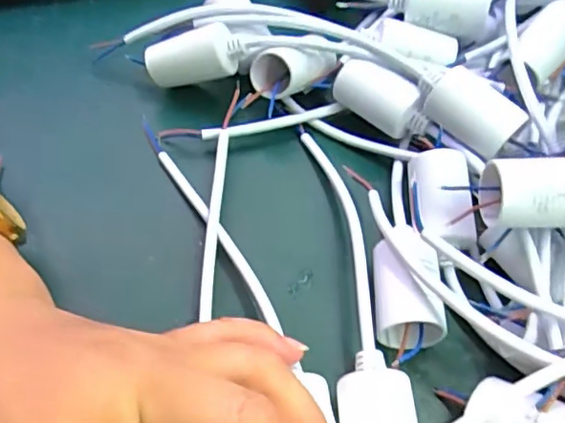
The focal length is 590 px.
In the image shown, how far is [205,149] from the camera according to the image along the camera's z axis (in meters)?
0.318

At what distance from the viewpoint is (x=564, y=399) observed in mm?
203

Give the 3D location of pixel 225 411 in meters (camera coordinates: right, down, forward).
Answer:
(-0.015, 0.053, 0.155)

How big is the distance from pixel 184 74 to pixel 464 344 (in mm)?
202

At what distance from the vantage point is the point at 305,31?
32.0cm

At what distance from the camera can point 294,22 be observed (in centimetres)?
32.3

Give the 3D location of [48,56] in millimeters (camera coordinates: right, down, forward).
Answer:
(-139, -92, 356)

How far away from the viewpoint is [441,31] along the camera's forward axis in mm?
332

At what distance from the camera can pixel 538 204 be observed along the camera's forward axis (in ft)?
0.742

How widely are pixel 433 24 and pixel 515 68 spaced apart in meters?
0.058

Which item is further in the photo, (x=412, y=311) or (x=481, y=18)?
(x=481, y=18)

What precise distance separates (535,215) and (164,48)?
0.205 m

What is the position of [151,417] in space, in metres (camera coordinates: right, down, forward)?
(-0.036, 0.056, 0.158)

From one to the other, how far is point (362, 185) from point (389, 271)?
58 mm

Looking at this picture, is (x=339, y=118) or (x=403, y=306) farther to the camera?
(x=339, y=118)

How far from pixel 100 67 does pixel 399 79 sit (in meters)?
0.171

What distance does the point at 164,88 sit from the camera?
34.1cm

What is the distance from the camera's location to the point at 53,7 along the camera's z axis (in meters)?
0.374

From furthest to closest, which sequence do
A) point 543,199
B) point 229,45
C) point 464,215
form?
point 229,45 → point 464,215 → point 543,199

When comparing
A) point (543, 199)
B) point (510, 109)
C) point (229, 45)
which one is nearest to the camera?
point (543, 199)

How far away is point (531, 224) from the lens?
0.240m

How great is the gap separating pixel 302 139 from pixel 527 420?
17.9cm

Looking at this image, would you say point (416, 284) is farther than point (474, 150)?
No
